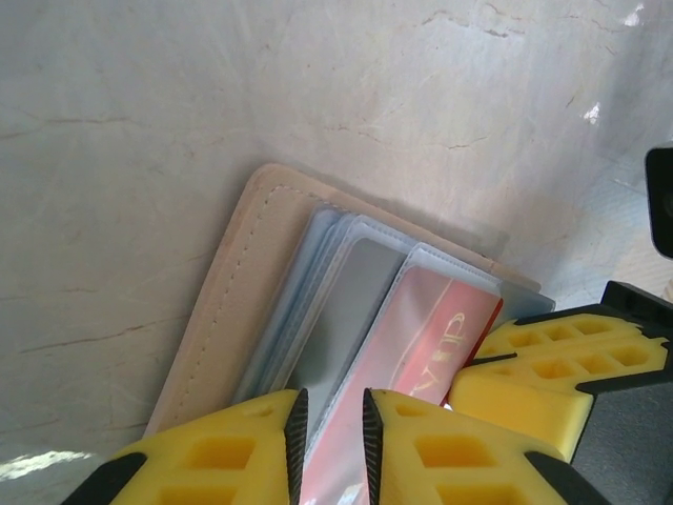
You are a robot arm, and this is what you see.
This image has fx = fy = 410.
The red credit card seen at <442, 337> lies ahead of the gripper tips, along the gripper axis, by 2.8 centimetres.
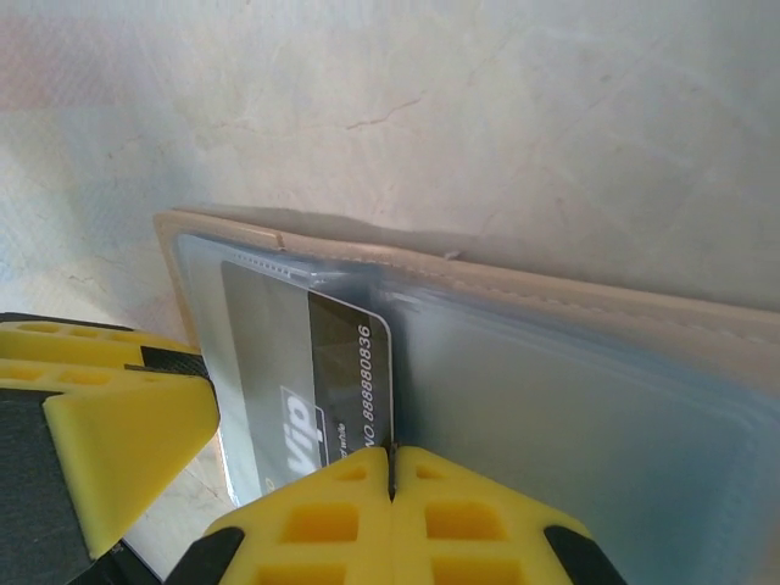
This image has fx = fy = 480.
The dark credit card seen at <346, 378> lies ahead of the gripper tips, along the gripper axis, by 1.6 centimetres.
